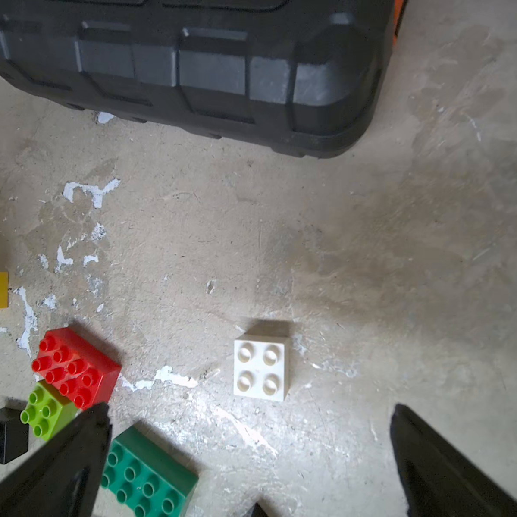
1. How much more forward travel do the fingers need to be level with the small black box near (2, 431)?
The small black box near (2, 431): 9.0cm.
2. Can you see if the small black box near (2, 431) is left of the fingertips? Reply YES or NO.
YES
